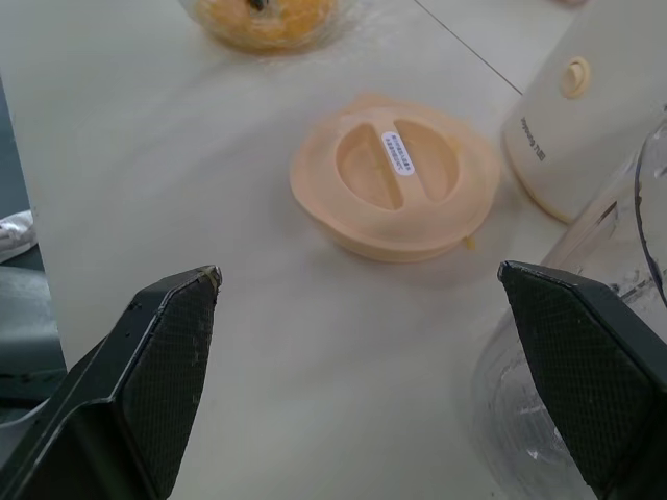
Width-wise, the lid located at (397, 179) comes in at 13 cm.
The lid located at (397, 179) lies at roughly 26 cm from the camera.
